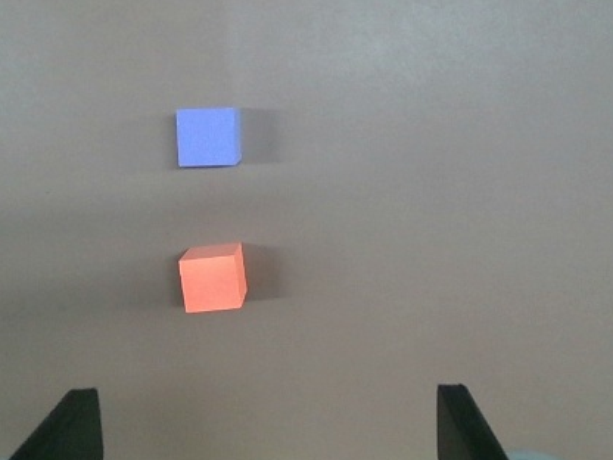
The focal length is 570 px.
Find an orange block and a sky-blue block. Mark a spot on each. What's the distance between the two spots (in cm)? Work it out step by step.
Orange block: pixel (212, 267), depth ≈ 62.5 cm
Sky-blue block: pixel (207, 130), depth ≈ 59.8 cm
Difference across the image ≈ 14.7 cm
Depth difference = 62.5 - 59.8 = 2.7 cm
Distance = √(difference across the image² + depth difference²) = √(14.7² + 2.7²) = 14.9 cm
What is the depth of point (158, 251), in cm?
68.1
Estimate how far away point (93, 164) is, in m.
0.67
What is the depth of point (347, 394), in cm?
71.1
